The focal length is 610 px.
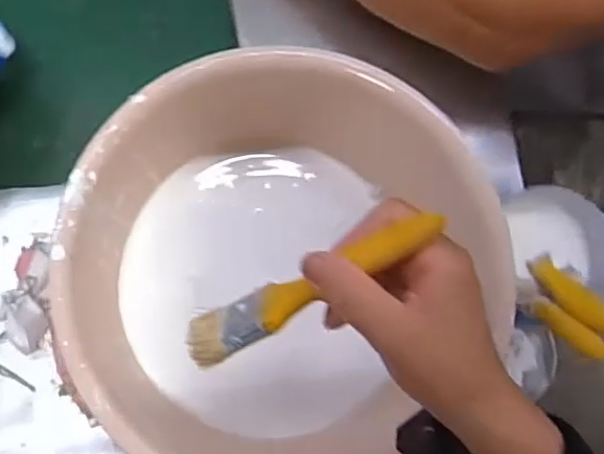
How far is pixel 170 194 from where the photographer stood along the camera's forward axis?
53.1 centimetres

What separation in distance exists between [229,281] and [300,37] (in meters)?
0.23

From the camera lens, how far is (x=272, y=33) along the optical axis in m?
0.57

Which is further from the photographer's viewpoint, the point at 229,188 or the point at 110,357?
the point at 229,188

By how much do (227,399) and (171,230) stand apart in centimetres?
16.4

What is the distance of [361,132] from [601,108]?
426 millimetres

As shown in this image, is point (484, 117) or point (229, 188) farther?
point (484, 117)

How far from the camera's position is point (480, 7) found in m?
0.54

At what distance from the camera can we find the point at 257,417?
1.768 feet

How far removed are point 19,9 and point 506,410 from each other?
1.800 feet

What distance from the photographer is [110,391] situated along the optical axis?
0.38m

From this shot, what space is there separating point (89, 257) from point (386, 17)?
346mm

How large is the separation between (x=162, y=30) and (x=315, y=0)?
5.85 inches

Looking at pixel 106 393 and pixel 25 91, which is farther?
pixel 25 91

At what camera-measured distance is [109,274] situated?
0.45 metres

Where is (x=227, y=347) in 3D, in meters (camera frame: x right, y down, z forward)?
(-0.042, 0.068, 0.329)

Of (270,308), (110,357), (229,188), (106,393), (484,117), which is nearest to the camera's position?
(270,308)

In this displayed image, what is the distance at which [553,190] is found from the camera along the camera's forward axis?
54.5 centimetres

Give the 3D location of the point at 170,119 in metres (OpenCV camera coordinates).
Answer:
(-0.095, -0.074, 0.432)

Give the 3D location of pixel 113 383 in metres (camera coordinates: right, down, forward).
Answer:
(-0.129, 0.106, 0.392)

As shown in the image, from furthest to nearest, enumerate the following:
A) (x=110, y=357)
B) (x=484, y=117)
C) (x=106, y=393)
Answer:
(x=484, y=117)
(x=110, y=357)
(x=106, y=393)

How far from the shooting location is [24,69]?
0.56 meters

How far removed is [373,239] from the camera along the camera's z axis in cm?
30.7
